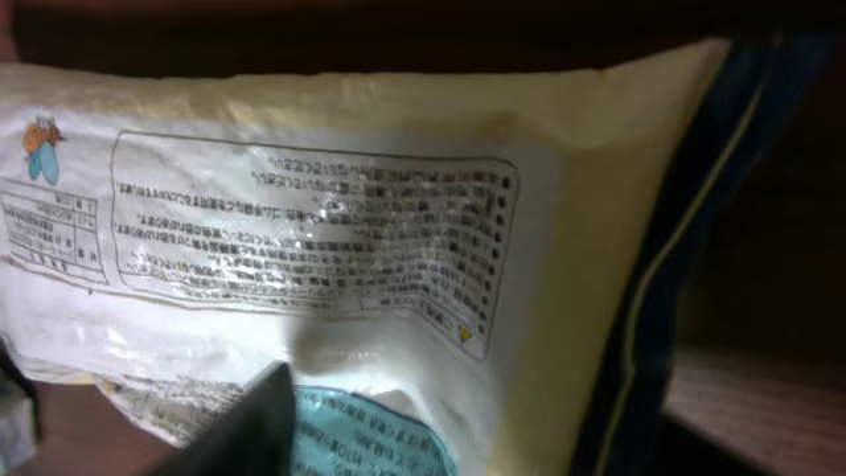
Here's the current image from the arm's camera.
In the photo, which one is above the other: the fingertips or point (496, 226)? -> point (496, 226)
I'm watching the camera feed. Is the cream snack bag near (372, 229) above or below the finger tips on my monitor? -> above
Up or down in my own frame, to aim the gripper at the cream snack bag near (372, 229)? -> up
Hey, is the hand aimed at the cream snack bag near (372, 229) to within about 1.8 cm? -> no
